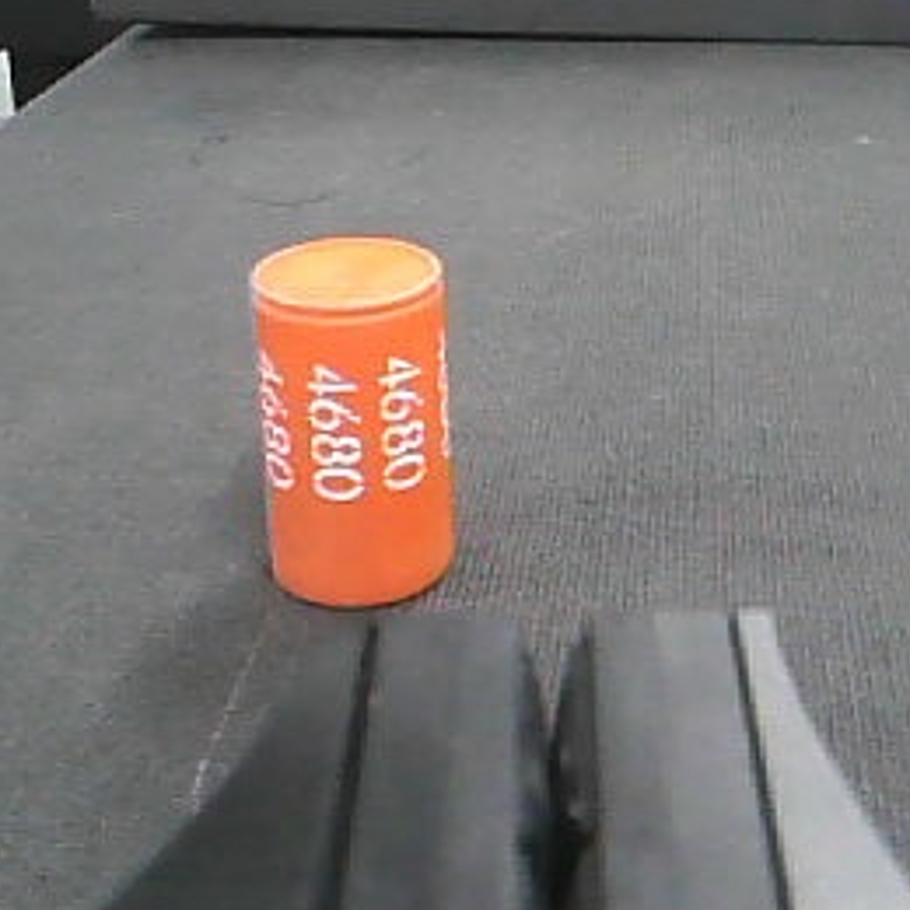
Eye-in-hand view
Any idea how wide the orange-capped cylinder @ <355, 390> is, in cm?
Looks like 4.4 centimeters.

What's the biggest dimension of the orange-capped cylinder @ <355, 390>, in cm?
I'd guess 8.9 centimeters.

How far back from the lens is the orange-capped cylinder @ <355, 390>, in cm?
Approximately 40.0 centimeters.

